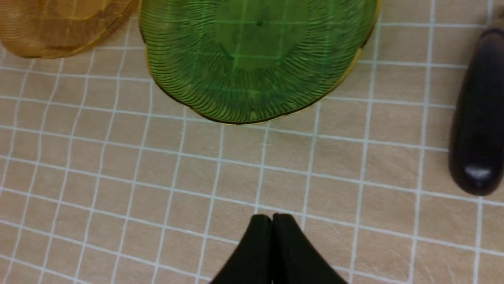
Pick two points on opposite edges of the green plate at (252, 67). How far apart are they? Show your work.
Real size: about 21.2 cm
Edge pixels: (146, 62), (356, 62)
Apparent size = 356 - 146 = 210 px
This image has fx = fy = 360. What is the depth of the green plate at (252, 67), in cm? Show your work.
Depth = focal length * real size / apparent size = 360 * 21.2 / 210 = 36.3 cm
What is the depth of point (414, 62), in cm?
33.5
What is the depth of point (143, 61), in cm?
42.0
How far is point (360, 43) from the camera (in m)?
0.313
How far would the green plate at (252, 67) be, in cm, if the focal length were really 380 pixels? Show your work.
Depth = focal length * real size / apparent size = 380 * 21.2 / 210 = 38.4 cm
